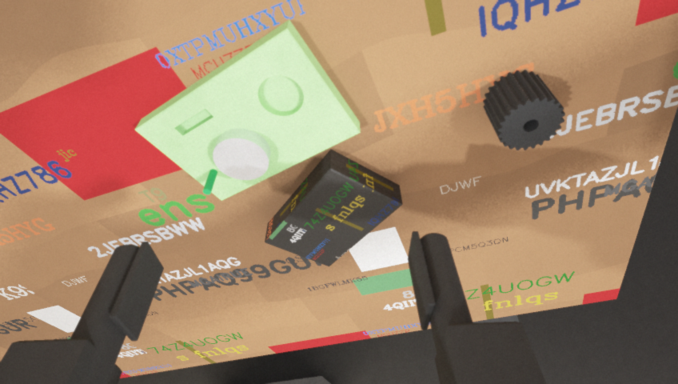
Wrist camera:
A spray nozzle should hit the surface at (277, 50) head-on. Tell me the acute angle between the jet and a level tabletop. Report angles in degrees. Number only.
90
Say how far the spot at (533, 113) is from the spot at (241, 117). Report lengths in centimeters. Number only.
12.6
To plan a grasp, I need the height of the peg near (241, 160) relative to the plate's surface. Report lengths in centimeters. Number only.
0.8
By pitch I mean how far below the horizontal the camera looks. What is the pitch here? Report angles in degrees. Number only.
45
